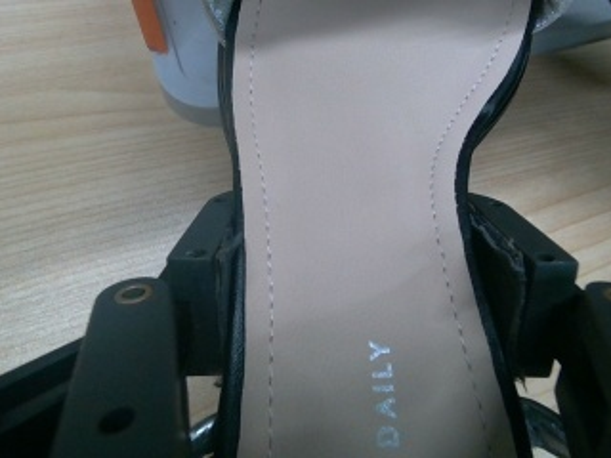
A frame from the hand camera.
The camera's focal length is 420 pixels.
Where along the depth axis is the point at 438,397, counting from the camera? (in centimeters) No need to be exact.
=> 7 centimeters.
depth check: the point at 252,191 beyond the point at 100,201? Return a boolean.
=> False
how far apart the point at 443,104 and the point at 252,191
(in centimeters) No need to be exact.
=> 5 centimeters.
please estimate depth for the point at 524,132
(in centimeters) No need to be exact.
=> 18 centimeters.
Find the distance between the point at 436,69 and the camera. (in centimeters) No need to be exact.
=> 9 centimeters.
For the log: distance between the point at 438,397 and the point at 524,132? (in centimeters) No need to be exact.
=> 15 centimeters.
